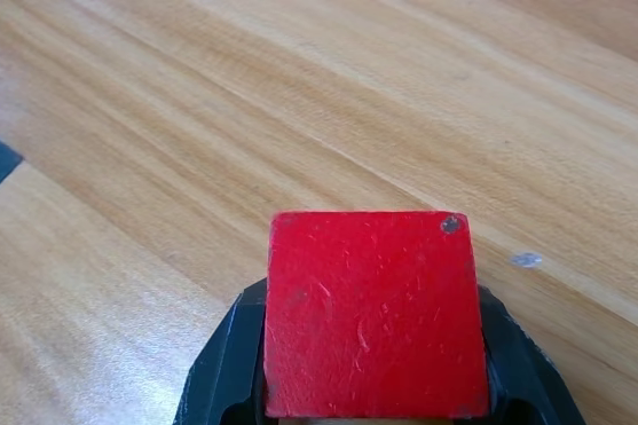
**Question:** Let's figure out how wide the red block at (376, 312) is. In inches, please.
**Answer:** roughly 1.7 in

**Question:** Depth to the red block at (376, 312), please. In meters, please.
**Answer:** Around 0.090 m.

